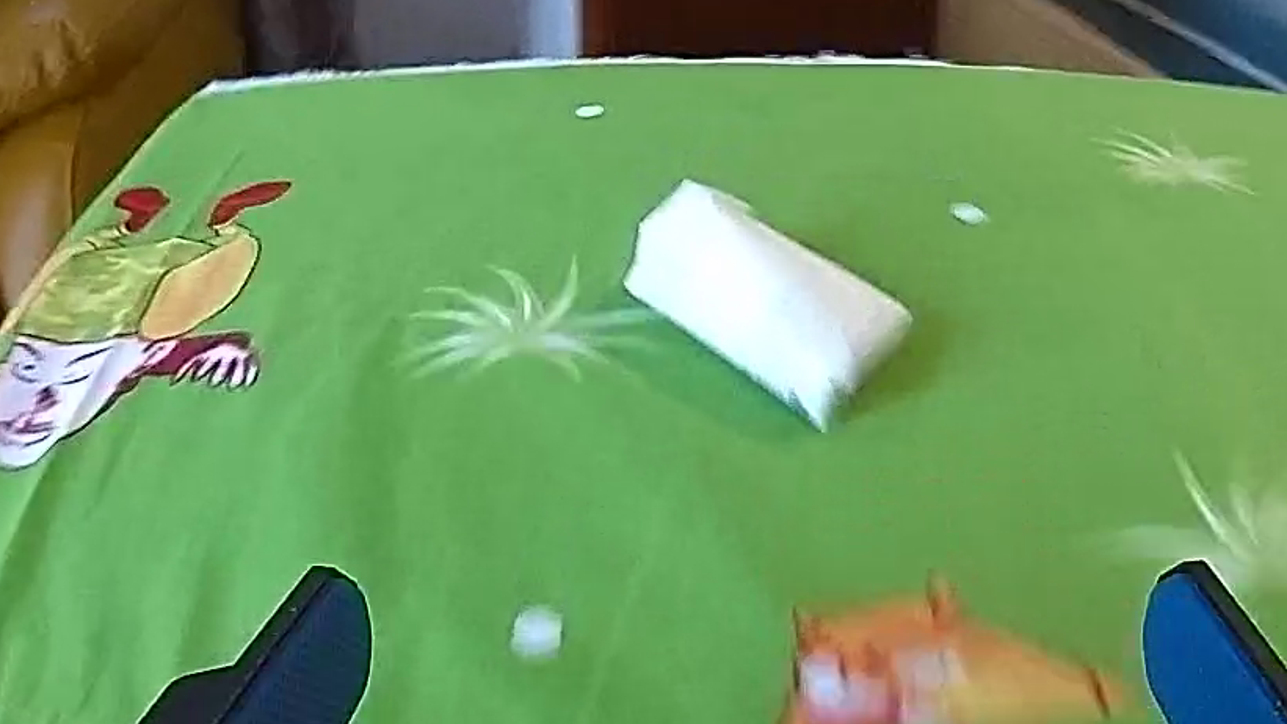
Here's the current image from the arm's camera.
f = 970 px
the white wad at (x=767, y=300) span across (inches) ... 1.4
